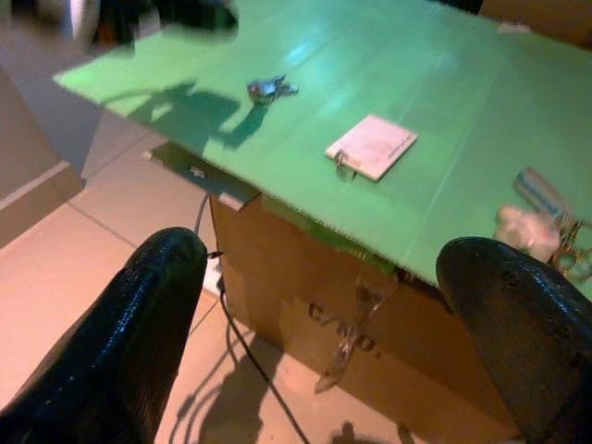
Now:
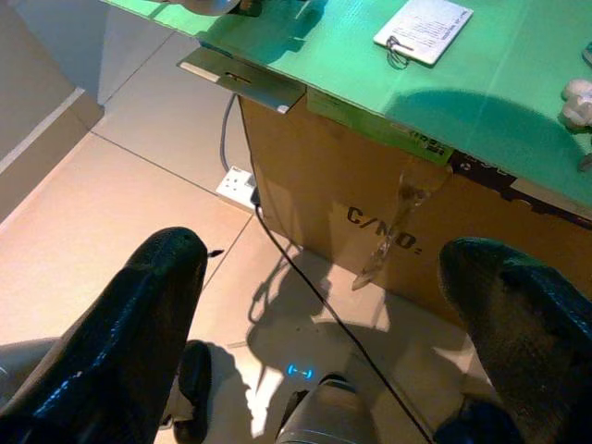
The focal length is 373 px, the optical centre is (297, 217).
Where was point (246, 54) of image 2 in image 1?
[203, 154]
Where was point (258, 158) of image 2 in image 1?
[223, 247]
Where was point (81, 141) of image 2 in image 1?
[56, 211]
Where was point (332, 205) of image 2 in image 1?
[293, 300]
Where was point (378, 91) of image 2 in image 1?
[324, 199]
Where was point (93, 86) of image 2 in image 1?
[80, 161]
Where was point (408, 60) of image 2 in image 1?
[355, 174]
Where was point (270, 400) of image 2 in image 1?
out of view
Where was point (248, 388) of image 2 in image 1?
out of view
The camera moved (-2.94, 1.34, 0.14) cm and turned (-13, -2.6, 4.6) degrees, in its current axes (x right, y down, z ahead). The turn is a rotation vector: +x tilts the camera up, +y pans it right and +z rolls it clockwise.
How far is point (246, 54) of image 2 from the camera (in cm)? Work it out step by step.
Same point in image 1: (203, 154)
Lens distortion: small
Without the rotation = (203, 154) rotated by (13, 2.6, -4.6) degrees = (207, 71)
Shift in x = 207 - 246 = -39 px
Pixels from centre = 207 - 297 = -90 px
Depth = (focal length * move right - pixels from centre * move ahead) / shift = (373 * (-2.94) - (-90) * 0.14) / (-39) = (-1096.62 - (-12.6)) / (-39) = -1084.02 / (-39) = 27.8 cm
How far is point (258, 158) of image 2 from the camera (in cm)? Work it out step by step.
Same point in image 1: (223, 247)
Lens distortion: small
Without the rotation = (223, 247) rotated by (13, 2.6, -4.6) degrees = (239, 167)
Shift in x = 239 - 258 = -19 px
Pixels from centre = 239 - 297 = -58 px
Depth = (focal length * move right - pixels from centre * move ahead) / shift = (373 * (-2.94) - (-58) * 0.14) / (-19) = (-1096.62 - (-8.12)) / (-19) = -1088.5 / (-19) = 57.3 cm
